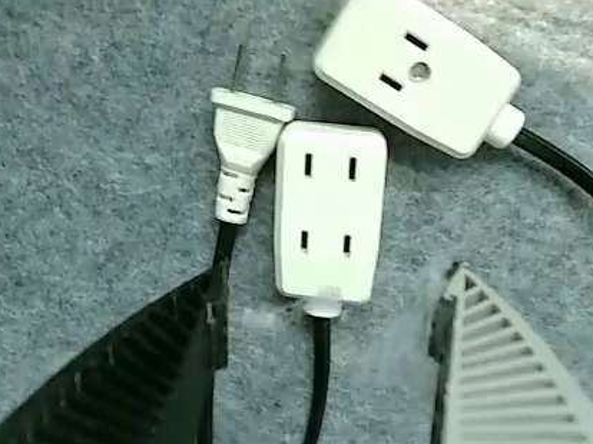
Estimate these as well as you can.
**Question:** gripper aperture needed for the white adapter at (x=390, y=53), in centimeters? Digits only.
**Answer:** 2.8

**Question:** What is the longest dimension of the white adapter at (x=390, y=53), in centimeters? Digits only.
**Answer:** 5.6

